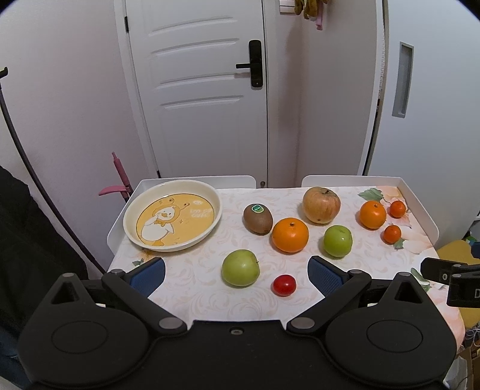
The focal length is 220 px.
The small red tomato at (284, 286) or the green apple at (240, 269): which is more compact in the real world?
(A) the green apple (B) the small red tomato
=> B
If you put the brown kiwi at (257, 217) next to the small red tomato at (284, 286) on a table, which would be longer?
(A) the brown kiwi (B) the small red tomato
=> A
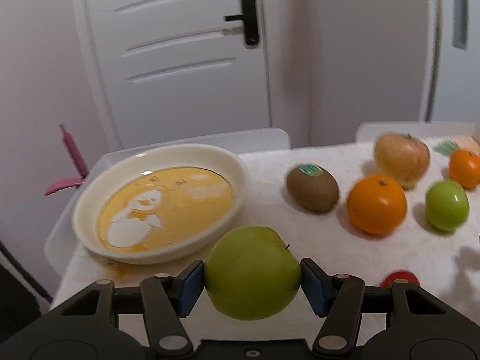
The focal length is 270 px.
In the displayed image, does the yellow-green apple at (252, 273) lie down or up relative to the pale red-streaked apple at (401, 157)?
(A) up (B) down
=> B
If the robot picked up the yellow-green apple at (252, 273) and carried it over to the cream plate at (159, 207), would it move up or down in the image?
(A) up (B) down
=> A
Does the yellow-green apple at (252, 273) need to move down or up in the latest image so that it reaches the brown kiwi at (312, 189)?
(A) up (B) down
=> A
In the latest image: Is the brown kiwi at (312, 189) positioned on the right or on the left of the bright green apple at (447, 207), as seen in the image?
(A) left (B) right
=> A
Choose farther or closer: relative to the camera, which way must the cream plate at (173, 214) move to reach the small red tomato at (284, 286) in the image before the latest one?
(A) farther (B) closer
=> B
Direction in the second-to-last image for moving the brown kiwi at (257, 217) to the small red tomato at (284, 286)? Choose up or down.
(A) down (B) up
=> A
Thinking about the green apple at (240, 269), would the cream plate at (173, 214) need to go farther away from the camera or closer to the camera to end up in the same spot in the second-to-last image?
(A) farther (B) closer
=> B
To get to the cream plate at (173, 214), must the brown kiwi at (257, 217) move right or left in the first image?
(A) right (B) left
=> B
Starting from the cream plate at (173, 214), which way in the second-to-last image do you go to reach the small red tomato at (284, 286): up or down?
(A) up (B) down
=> B
